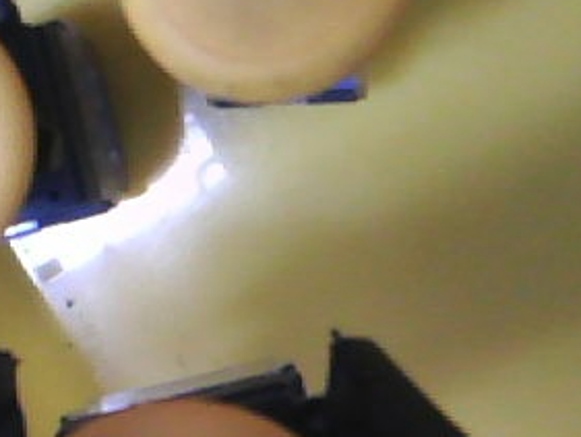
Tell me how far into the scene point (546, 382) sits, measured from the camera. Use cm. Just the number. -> 20.8
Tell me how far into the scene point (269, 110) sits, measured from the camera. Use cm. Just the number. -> 20.5
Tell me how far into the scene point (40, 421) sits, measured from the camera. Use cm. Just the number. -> 20.1
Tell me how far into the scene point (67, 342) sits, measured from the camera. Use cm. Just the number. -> 20.9
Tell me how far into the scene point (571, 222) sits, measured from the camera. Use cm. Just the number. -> 20.5
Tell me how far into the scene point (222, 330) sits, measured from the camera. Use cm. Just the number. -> 20.9
